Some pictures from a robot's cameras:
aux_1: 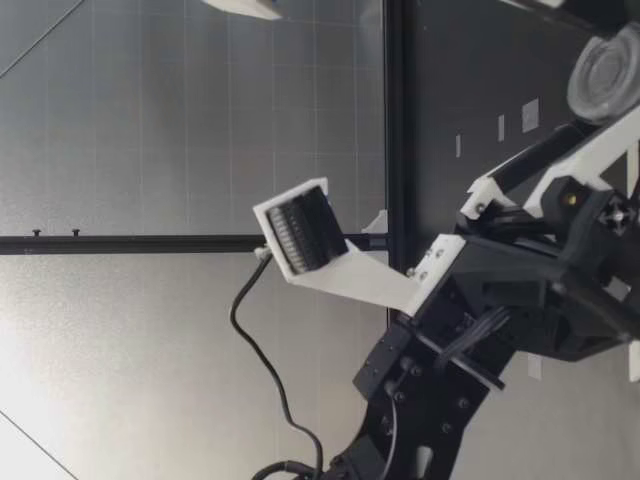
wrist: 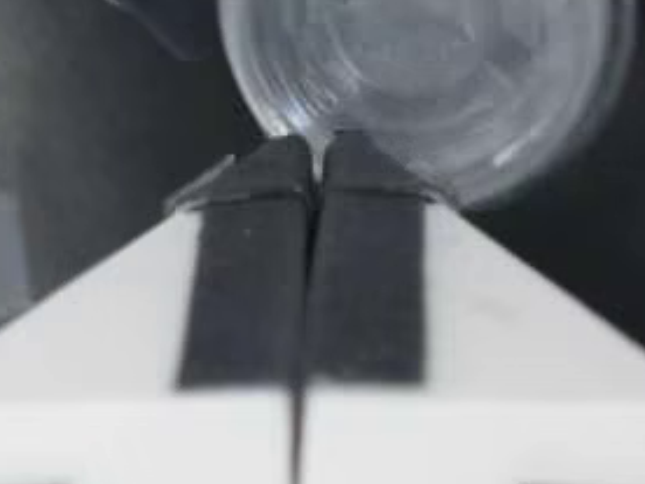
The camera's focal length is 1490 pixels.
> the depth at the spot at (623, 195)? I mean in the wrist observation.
Around 0.189 meters.
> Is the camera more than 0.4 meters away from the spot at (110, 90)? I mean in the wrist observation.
nope
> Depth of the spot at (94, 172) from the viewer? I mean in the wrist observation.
The spot at (94, 172) sits about 0.210 meters away.
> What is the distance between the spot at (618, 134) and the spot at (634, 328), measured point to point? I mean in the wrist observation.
Best guess: 0.025 meters.
